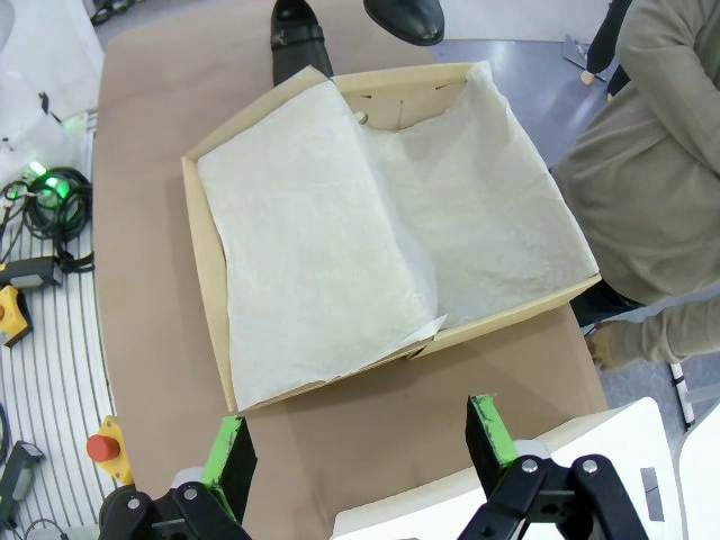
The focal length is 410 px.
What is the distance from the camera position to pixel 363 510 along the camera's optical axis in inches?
14.58

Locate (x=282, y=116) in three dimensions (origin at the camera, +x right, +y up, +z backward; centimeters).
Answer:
(-9.4, 19.6, -46.1)

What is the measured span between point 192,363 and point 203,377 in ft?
0.066

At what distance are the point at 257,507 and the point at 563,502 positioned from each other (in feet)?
1.302

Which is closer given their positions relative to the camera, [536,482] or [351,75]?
[536,482]

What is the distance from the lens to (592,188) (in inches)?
21.58

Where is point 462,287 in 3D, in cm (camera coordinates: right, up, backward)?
(12.8, -1.1, -49.6)

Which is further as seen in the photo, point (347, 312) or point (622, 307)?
point (622, 307)

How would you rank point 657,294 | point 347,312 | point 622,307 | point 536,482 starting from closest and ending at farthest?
point 536,482 → point 347,312 → point 657,294 → point 622,307

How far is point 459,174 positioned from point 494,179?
0.059 metres

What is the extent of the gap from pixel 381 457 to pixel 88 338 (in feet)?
1.664

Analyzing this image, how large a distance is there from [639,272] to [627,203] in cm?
11.0

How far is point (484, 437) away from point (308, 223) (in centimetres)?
34.4

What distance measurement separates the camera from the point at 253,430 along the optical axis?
418mm

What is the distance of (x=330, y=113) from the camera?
438 millimetres

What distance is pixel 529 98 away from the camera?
75.58 inches

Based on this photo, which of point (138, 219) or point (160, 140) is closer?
point (138, 219)

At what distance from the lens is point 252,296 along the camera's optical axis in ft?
1.467

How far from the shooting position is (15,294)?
0.531 metres

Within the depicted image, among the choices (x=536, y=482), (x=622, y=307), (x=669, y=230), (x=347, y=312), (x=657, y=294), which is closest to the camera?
(x=536, y=482)

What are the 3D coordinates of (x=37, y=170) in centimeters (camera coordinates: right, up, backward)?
(-61.6, 20.6, -58.2)

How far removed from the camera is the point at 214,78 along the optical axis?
0.600 meters

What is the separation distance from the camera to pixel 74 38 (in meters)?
1.249
